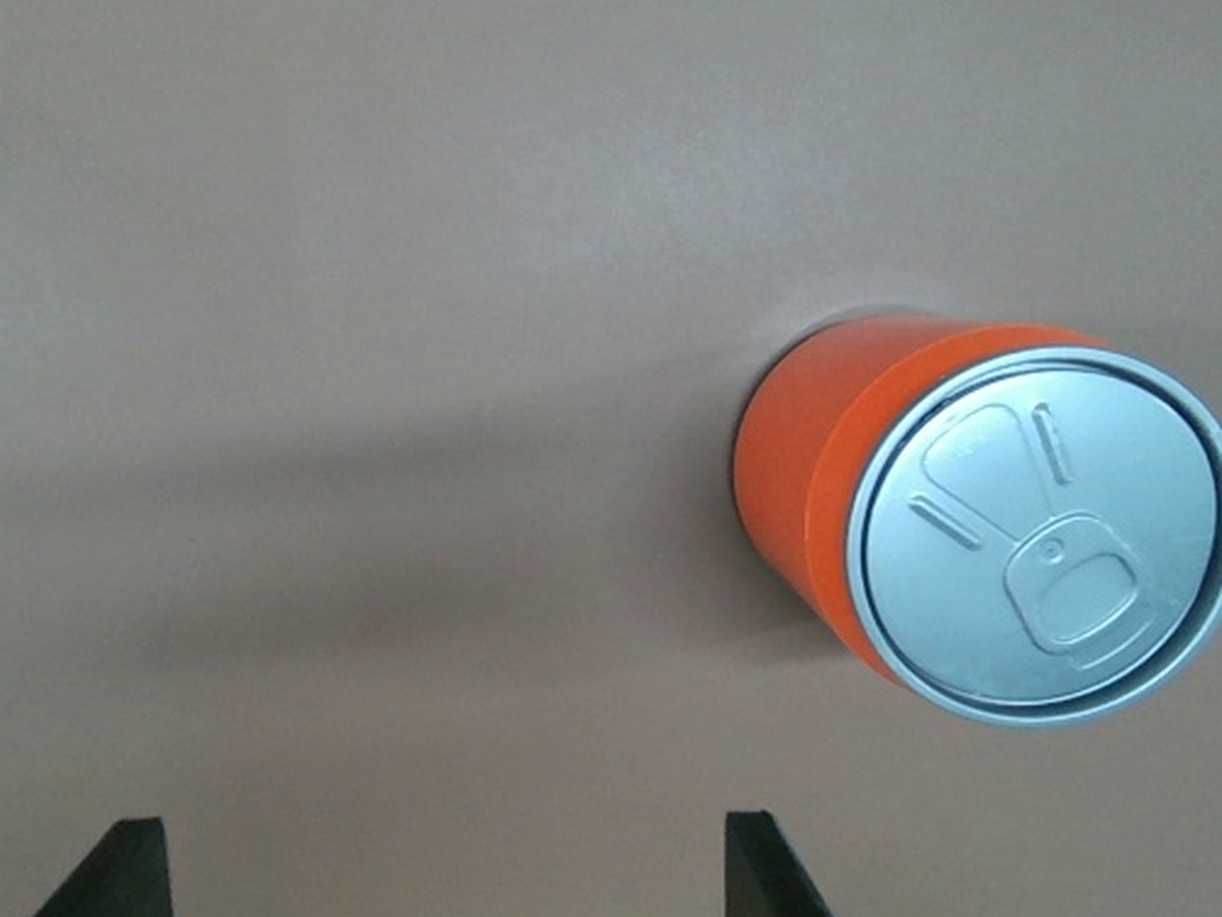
Q1. From end to end, how long is the can? Answer in a sentence.
A1. My estimate is 25.0cm.

Q2. Ignore everything else; how wide is the can? Tell me briefly.
A2. Approximately 16.1cm.

Q3. depth of the can
Tell me briefly.
A3. Maybe 39.0cm.

